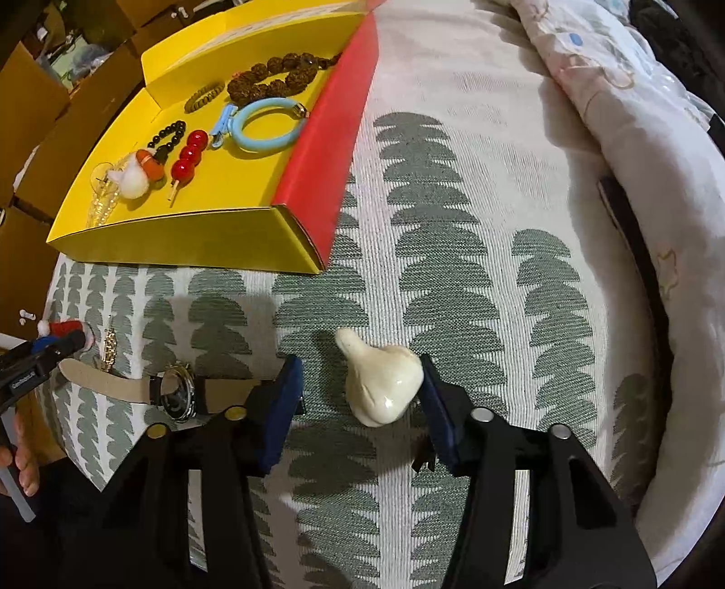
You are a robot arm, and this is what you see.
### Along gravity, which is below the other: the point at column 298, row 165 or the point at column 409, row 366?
It's the point at column 409, row 366.

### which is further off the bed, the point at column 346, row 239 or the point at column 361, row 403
It's the point at column 361, row 403.

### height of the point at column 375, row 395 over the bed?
It's 29mm up.

